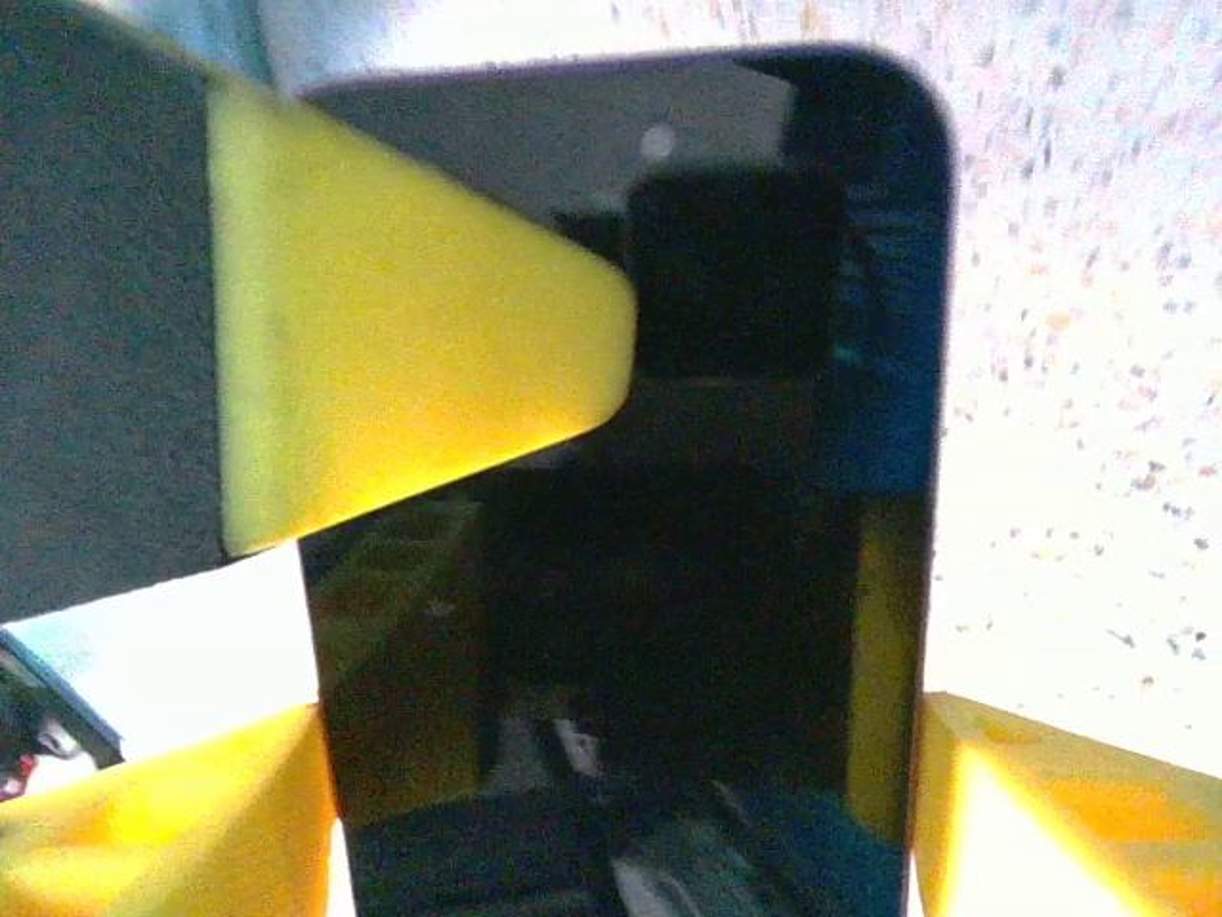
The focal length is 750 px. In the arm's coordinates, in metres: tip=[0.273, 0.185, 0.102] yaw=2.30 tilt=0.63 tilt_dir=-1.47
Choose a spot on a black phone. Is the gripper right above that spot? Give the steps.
Black phone: pixel (707, 574)
Spot straight below the gripper: (624, 743)
Gap right in the picture ≈ 0.013 m
Gap up in the picture ≈ 0.023 m
Picture right, in the arm's axes = (cos(yaw), sin(yaw)) = (cos(2.30), sin(2.30)) = (-0.666, 0.746)
Picture up, in the arm's axes = (-sin(yaw), cos(yaw)) = (-0.746, -0.666)
Move = gap right × picture right + gap up × picture up = 0.013 × (-0.666, 0.746) + 0.023 × (-0.746, -0.666) = (-0.026, -0.006) m
Target = tip + move = (0.273, 0.185) + (-0.026, -0.006) = (0.247, 0.179) m
Distance to move = √((-0.026)² + (-0.006)²) = 0.027 m
Lined up (within 0.02 m)? 0.027 ≥ 0.02, so no
